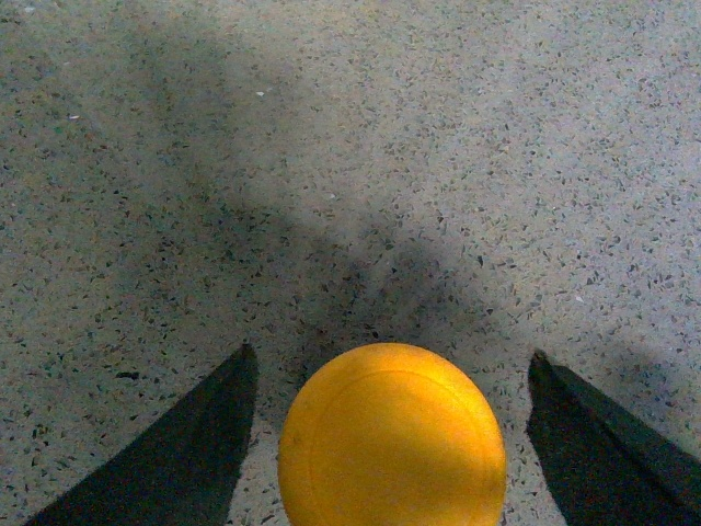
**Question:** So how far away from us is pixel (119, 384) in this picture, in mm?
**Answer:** Close to 136 mm.

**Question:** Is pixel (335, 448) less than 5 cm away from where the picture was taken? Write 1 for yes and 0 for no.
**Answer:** 0

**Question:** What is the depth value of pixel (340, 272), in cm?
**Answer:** 15.8 cm, roughly.

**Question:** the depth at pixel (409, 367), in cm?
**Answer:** About 7.4 cm from the camera.

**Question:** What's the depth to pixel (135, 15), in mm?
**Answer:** About 197 mm from the camera.

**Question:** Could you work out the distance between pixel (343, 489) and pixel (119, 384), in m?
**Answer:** Around 0.099 m.

